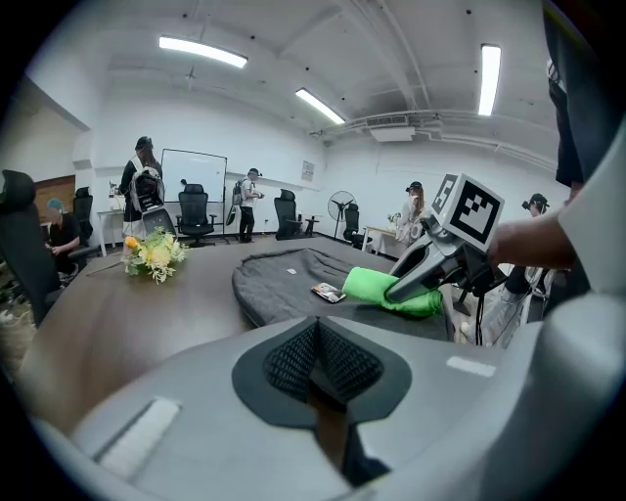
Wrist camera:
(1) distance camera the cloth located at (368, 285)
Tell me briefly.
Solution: The camera is separated from the cloth located at (368, 285) by 20.5 centimetres.
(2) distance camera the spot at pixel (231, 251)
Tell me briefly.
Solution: The camera is separated from the spot at pixel (231, 251) by 52.3 centimetres.
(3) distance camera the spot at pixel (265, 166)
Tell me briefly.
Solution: The camera is separated from the spot at pixel (265, 166) by 299.6 centimetres.
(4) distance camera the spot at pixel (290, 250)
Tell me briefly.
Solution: The camera is separated from the spot at pixel (290, 250) by 46.5 centimetres.
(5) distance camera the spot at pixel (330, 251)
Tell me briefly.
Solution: The camera is separated from the spot at pixel (330, 251) by 70.1 centimetres.
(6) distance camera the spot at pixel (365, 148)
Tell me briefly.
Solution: The camera is separated from the spot at pixel (365, 148) by 337.3 centimetres.
